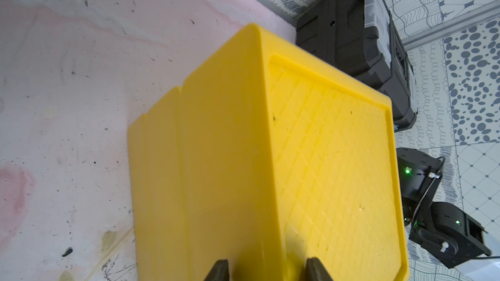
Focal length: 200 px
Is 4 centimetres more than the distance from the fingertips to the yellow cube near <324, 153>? no
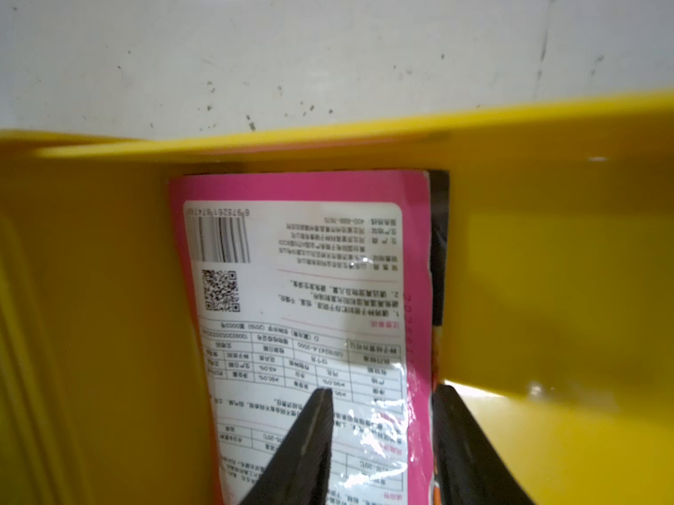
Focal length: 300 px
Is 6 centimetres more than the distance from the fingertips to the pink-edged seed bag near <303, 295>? yes
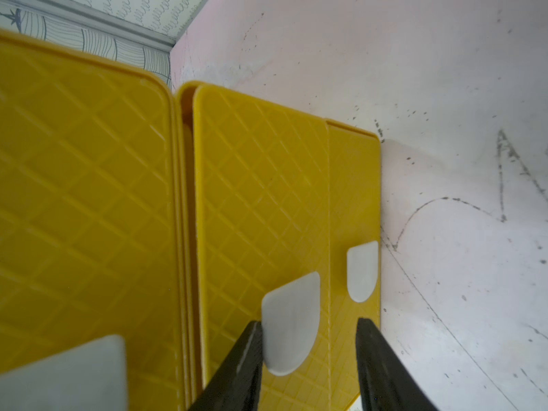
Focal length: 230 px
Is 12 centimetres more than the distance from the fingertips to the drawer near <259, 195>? yes
